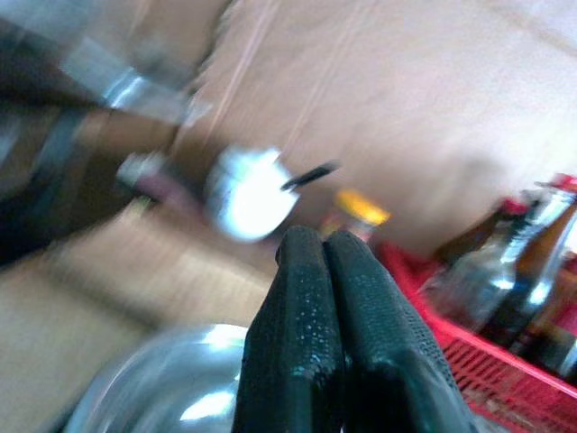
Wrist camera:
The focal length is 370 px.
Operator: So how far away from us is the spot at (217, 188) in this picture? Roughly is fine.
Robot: I'd estimate 48 centimetres.
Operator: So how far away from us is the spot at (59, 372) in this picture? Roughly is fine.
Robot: I'd estimate 19 centimetres.
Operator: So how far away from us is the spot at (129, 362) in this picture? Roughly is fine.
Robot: I'd estimate 16 centimetres.
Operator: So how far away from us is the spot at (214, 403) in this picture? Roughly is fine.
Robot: I'd estimate 20 centimetres.
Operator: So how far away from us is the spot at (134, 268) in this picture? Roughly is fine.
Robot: I'd estimate 29 centimetres.
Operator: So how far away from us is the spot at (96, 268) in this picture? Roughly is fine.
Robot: I'd estimate 27 centimetres.
